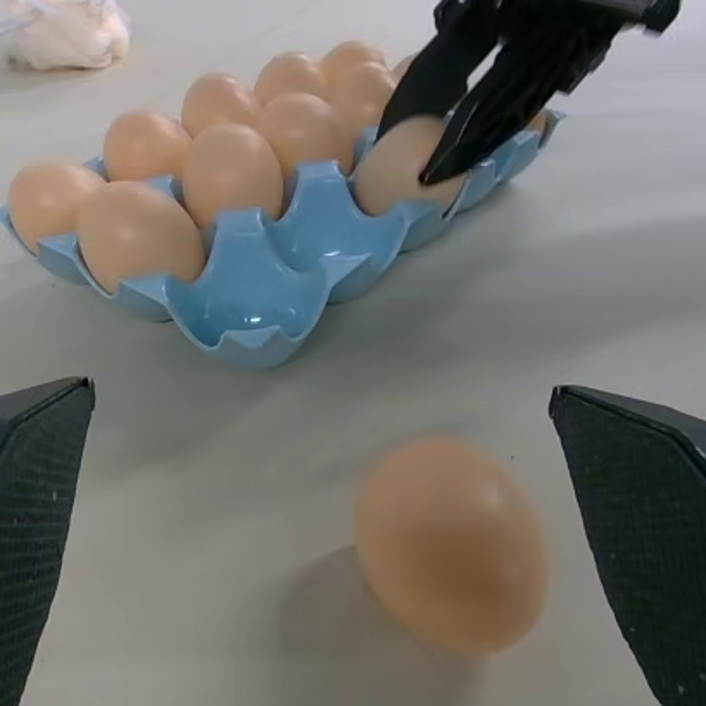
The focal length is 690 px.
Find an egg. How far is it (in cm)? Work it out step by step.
Pixel: (451, 541)
Opposite edges: (406, 444), (495, 652)
Size in pixels = √((495 - 406)² + (652 - 444)²) = 226 px
Actual size ≈ 4.8 cm
Distance = focal length · actual size / size in pixels = 690 · 4.8 / 226 = 14.7 cm
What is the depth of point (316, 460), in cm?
20.0
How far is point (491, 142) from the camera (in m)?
0.256
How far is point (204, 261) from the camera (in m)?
0.242
